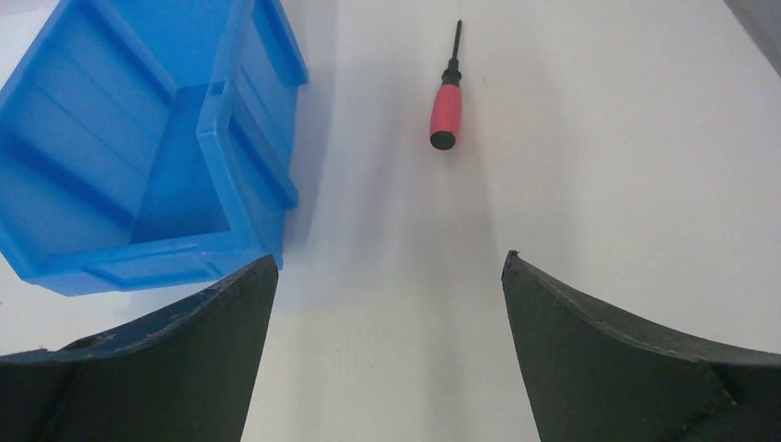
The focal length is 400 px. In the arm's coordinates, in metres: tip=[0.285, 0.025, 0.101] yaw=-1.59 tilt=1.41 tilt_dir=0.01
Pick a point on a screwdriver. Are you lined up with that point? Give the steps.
Screwdriver: at (446, 112)
Spot straight below the gripper: (418, 326)
Gap right in the picture ≈ 0.026 m
Gap up in the picture ≈ 0.147 m
Picture right, in the arm's axes = (cos(yaw), sin(yaw)) = (cos(-1.59), sin(-1.59)) = (-0.019, -1.000)
Picture up, in the arm's axes = (-sin(yaw), cos(yaw)) = (1.000, -0.019)
Move = gap right × picture right + gap up × picture up = 0.026 × (-0.019, -1.000) + 0.147 × (1.000, -0.019) = (0.147, -0.029) m
Goal = tip + move = (0.285, 0.025) + (0.147, -0.029) = (0.432, -0.004) m
Length of the move = √(0.147² + (-0.029)²) = 0.150 m
Lined up (within 0.02 m)? 0.150 ≥ 0.02, so no
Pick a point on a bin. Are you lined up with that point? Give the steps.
Bin: at (150, 91)
Spot straight below the gripper: (418, 326)
Gap right in the picture ≈ -0.220 m
Gap up in the picture ≈ 0.204 m
Picture right, in the arm's axes = (cos(yaw), sin(yaw)) = (cos(-1.59), sin(-1.59)) = (-0.019, -1.000)
Picture up, in the arm's axes = (-sin(yaw), cos(yaw)) = (1.000, -0.019)
Move = gap right × picture right + gap up × picture up = -0.220 × (-0.019, -1.000) + 0.204 × (1.000, -0.019) = (0.208, 0.216) m
Goal = tip + move = (0.285, 0.025) + (0.208, 0.216) = (0.493, 0.241) m
Length of the move = √(0.208² + 0.216²) = 0.300 m
Lined up (within 0.02 m)? 0.300 ≥ 0.02, so no
